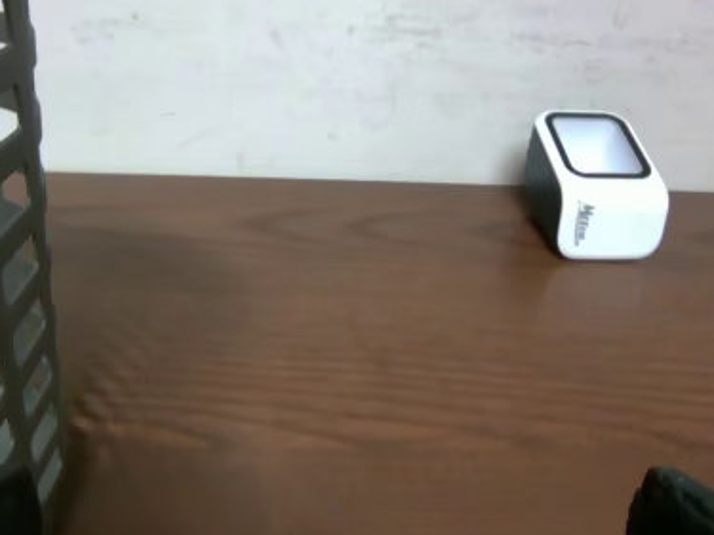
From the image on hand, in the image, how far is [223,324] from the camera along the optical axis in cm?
39.2

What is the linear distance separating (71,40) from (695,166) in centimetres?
58.5

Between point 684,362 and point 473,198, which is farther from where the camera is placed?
point 473,198

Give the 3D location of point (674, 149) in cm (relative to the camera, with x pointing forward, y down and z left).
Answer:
(60.0, -11.2, -30.1)

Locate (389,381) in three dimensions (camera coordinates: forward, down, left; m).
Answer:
(0.357, 0.066, -0.018)

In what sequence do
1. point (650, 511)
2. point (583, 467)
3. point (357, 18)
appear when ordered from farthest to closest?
point (357, 18) > point (583, 467) > point (650, 511)

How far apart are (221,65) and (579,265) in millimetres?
342

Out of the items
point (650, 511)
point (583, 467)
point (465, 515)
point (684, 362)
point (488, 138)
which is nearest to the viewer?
point (650, 511)

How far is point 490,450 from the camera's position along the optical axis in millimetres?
317

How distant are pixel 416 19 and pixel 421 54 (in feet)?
0.094

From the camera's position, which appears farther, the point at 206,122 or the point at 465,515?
the point at 206,122

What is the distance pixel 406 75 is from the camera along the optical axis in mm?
551

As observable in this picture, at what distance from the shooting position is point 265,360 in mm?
364

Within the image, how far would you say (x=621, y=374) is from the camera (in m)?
0.377

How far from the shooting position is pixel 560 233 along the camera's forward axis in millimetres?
479

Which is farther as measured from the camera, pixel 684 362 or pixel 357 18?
pixel 357 18

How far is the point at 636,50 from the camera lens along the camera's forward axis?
55.4 centimetres

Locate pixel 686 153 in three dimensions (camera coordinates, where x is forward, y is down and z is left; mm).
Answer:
(602, -109, -313)

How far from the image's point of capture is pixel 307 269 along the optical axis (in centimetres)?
45.3

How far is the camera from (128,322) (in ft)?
1.263

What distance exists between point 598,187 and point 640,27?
0.587 ft

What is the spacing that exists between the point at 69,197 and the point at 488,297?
1.197ft

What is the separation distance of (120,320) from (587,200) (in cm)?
34.1
